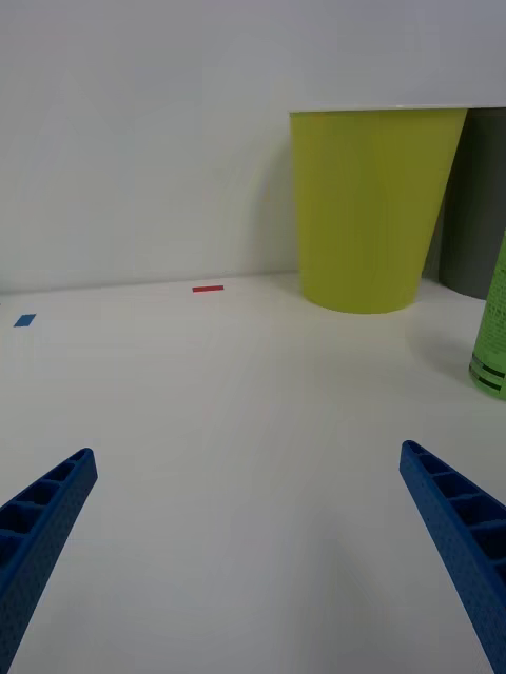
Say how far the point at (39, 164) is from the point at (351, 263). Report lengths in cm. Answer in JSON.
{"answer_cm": 42.5}
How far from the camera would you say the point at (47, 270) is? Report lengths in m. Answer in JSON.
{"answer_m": 0.607}
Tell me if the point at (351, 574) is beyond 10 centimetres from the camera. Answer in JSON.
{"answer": true}
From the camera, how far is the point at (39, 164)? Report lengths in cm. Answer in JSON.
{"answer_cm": 54.1}
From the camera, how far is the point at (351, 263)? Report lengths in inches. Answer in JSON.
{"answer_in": 19.3}
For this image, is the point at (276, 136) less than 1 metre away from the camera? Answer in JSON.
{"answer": true}
